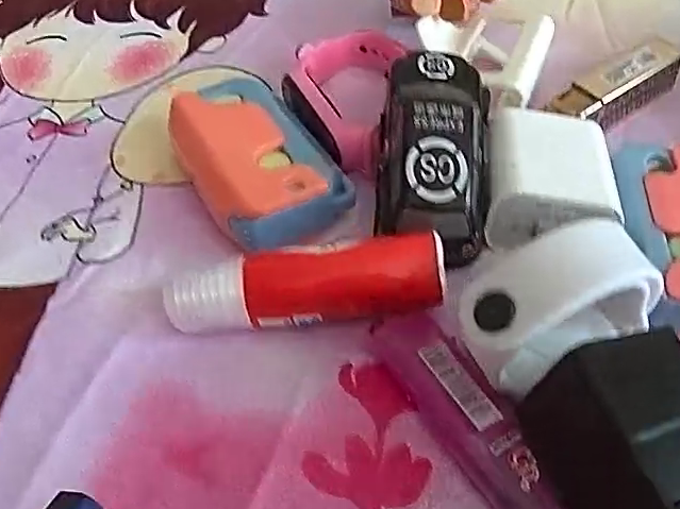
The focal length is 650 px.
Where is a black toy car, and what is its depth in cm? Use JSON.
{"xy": [433, 151], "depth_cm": 18.2}
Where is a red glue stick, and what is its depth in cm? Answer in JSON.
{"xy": [321, 284], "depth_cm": 16.6}
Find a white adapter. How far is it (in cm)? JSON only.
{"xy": [550, 162], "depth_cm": 19.1}
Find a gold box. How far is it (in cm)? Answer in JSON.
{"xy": [619, 82], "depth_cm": 22.9}
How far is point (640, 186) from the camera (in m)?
0.201
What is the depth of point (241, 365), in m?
0.172
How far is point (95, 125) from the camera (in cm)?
22.9
